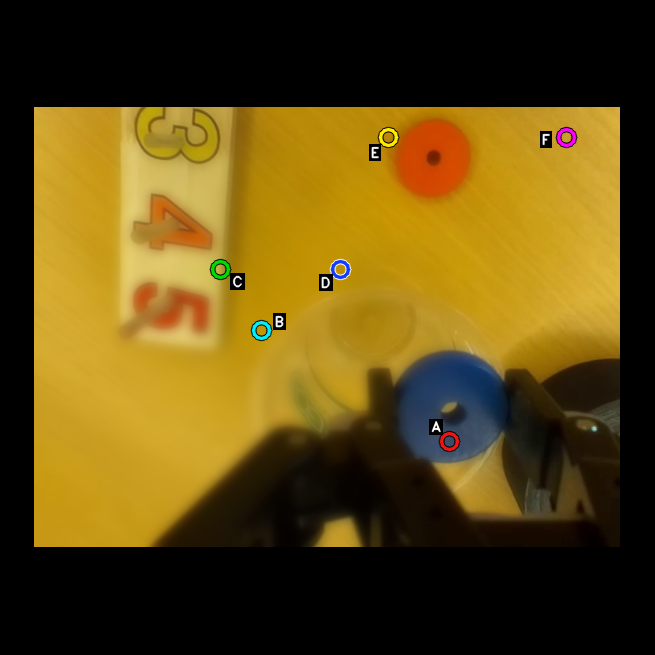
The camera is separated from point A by 16.1 cm.
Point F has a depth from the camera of 25.3 cm.
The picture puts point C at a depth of 27.4 cm.
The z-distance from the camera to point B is 29.6 cm.
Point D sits 28.2 cm from the camera.
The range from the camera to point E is 25.8 cm.
